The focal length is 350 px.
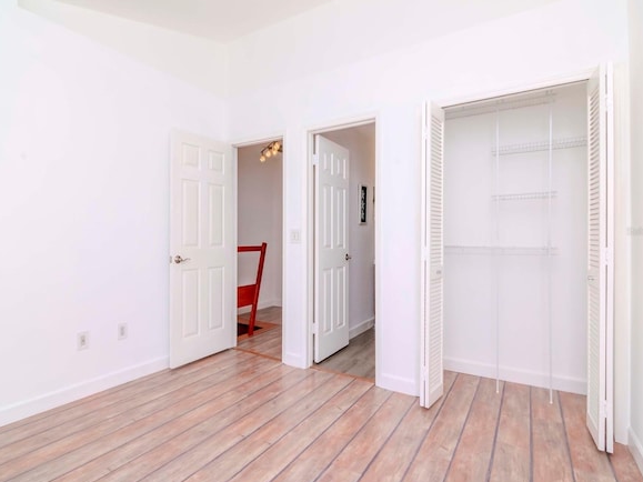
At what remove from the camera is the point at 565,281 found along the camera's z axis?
269 cm

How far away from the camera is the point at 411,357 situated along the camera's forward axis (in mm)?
2645

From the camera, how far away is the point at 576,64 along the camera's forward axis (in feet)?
7.07

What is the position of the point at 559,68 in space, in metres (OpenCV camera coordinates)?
(1.47, -1.07, 2.20)

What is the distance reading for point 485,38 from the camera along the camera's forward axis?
7.82 ft

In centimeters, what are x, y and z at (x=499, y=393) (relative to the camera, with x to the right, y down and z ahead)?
(130, 112, 266)

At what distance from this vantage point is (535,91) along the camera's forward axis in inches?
90.2

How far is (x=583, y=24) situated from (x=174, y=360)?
149 inches

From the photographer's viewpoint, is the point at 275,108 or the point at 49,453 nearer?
the point at 49,453

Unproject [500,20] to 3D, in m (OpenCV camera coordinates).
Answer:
(1.19, -1.47, 2.34)

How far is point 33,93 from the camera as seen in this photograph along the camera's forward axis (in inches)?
88.0

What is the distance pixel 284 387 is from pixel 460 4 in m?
3.05

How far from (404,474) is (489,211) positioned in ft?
6.79

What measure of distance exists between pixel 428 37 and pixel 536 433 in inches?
106

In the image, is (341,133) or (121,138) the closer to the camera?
(121,138)

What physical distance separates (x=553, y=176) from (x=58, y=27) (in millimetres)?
3693

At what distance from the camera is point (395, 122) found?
2.67 metres

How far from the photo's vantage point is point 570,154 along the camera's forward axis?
265cm

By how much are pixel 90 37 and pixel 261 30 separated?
4.78ft

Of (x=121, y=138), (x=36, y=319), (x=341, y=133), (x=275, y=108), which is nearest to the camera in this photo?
(x=36, y=319)

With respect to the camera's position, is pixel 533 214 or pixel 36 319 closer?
pixel 36 319

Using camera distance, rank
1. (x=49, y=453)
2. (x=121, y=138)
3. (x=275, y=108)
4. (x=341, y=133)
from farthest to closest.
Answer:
(x=341, y=133)
(x=275, y=108)
(x=121, y=138)
(x=49, y=453)

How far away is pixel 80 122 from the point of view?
248 centimetres
